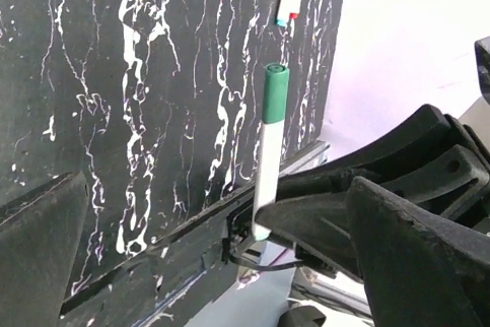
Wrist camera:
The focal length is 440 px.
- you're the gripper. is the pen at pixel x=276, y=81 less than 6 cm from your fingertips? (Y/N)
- N.
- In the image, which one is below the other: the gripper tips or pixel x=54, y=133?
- The gripper tips.
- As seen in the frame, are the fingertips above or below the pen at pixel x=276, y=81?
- Below.
